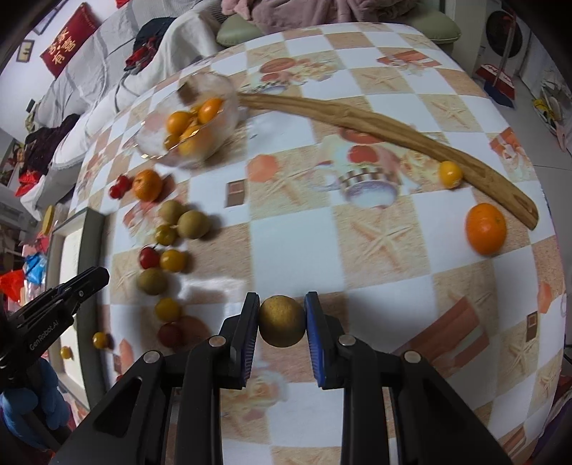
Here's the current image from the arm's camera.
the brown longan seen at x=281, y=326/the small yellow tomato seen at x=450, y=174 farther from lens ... The small yellow tomato
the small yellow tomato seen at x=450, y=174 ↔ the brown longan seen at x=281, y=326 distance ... 16.4 cm
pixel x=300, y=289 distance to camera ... 15.3 cm
